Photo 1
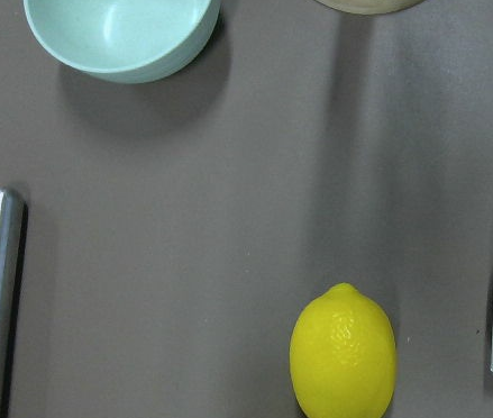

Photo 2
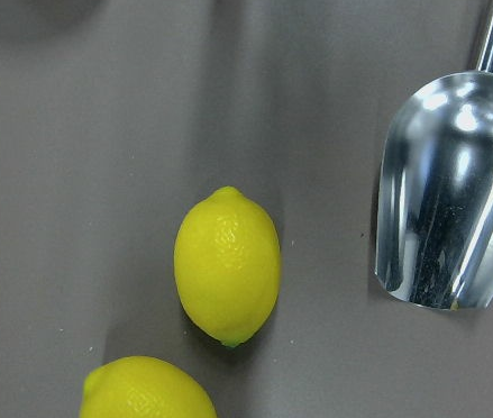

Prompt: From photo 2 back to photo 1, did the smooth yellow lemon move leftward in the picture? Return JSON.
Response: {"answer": "no"}

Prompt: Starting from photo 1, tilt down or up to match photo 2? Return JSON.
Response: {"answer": "down"}

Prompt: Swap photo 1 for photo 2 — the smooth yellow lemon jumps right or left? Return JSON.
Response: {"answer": "left"}

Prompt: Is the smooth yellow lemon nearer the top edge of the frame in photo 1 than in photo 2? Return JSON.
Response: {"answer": "no"}

